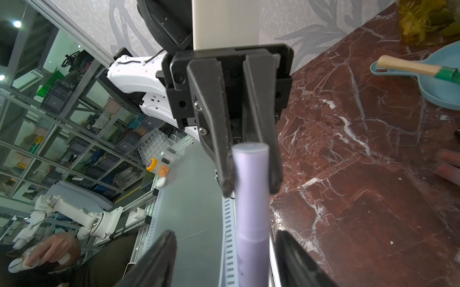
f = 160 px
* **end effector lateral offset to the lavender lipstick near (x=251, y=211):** 1.1 centimetres right.
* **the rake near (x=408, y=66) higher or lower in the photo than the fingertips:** Higher.
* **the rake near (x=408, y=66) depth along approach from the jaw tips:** 27.2 centimetres.
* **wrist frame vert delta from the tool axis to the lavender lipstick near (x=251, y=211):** 3.1 centimetres up.
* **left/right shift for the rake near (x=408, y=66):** 34.2 centimetres right.
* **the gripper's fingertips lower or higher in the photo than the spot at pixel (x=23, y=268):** Higher.
